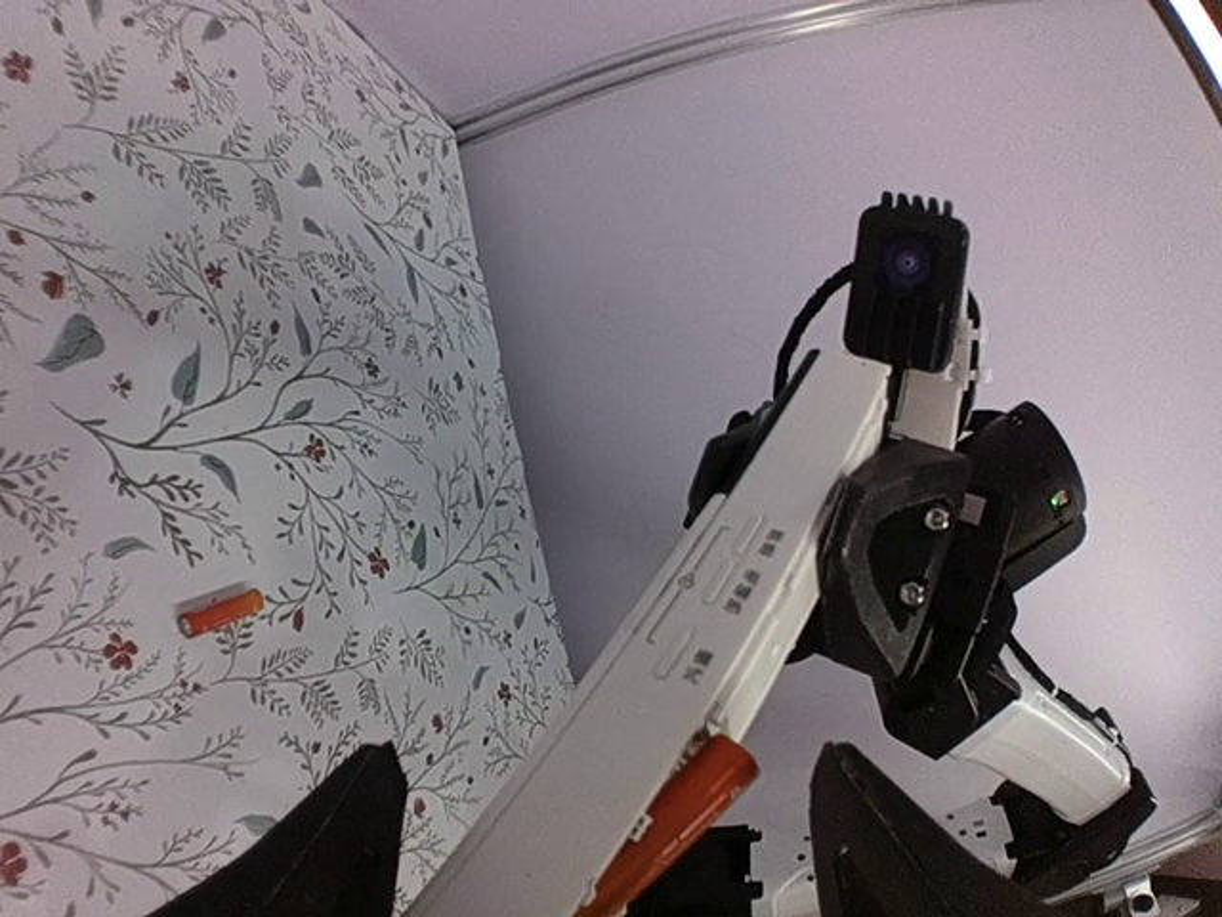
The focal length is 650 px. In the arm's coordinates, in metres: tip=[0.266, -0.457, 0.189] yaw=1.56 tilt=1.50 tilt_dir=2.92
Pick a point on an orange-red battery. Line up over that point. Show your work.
Orange-red battery: pixel (243, 606)
Where the gripper would land: (607, 786)
Gap right in the image ≈ 0.044 m (as if seen from straight overhead; perspective puts the point's pixel left of the landing spot)
Gap up in the image ≈ 0.106 m
Image right, in the arm's axes = (cos(yaw), sin(yaw)) = (cos(1.56), sin(1.56)) = (0.011, 1.000)
Image up, in the arm's axes = (-sin(yaw), cos(yaw)) = (-1.000, 0.011)
Move = gap right × image right + gap up × image up = 0.044 × (0.011, 1.000) + 0.106 × (-1.000, 0.011) = (-0.106, 0.045) m
Goal = tip + move = (0.266, -0.457) + (-0.106, 0.045) = (0.160, -0.412) m
Length of the move = √((-0.106)² + 0.045²) = 0.115 m
Lined up to begin with (within 0.02 m)? 0.115 ≥ 0.02, so no
